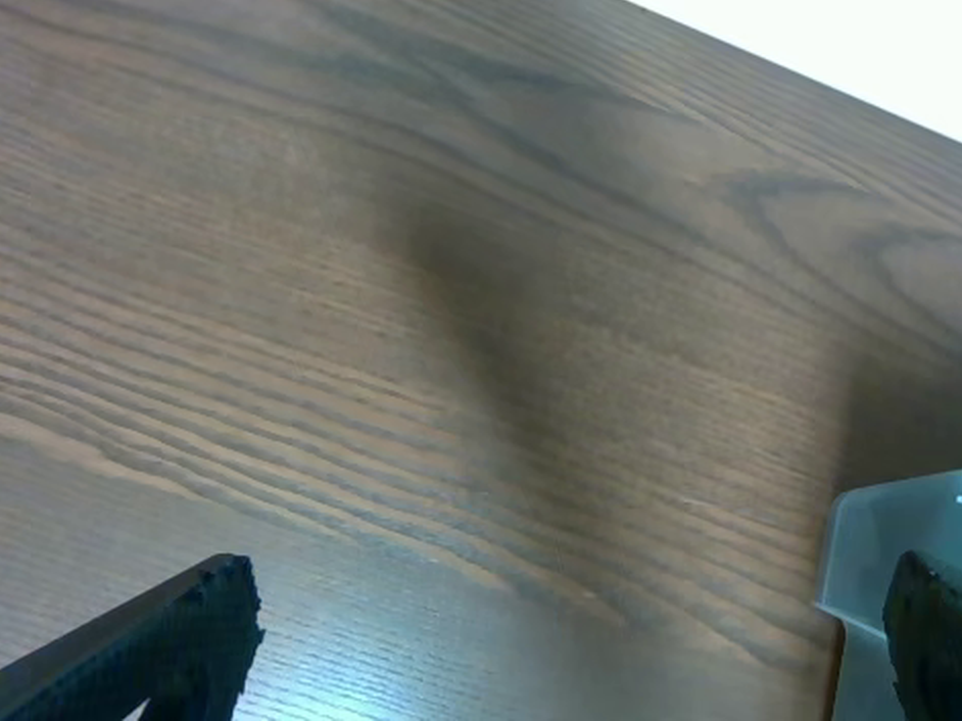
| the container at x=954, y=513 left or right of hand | Right |
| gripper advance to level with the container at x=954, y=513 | 134 mm |
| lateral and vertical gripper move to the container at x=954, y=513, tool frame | Right: 156 mm / down: 97 mm |
